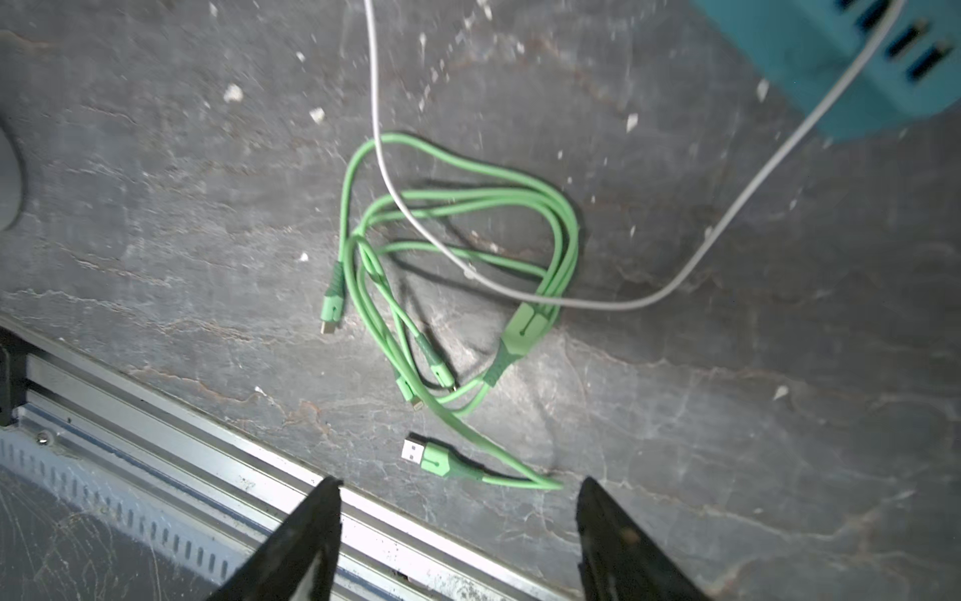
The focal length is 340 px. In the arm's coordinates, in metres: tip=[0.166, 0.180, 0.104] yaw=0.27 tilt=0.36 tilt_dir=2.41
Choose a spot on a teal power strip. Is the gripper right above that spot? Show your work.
Teal power strip: pixel (799, 38)
Where the gripper would land: (495, 385)
Error right in the picture ≈ 0.105 m
Error up in the picture ≈ 0.131 m
Picture right, in the arm's axes = (cos(yaw), sin(yaw)) = (cos(0.27), sin(0.27)) = (0.964, 0.267)
Picture up, in the arm's axes = (-sin(yaw), cos(yaw)) = (-0.267, 0.964)
Move = error right * picture right + error up * picture up = 0.105 * (0.964, 0.267) + 0.131 * (-0.267, 0.964) = (0.066, 0.154) m
New position = tip + move = (0.166, 0.180) + (0.066, 0.154) = (0.232, 0.334) m
Length of the move = sqrt(0.066^2 + 0.154^2) = 0.168 m
Lined up (within 0.02 m)? 0.168 >= 0.02, so no
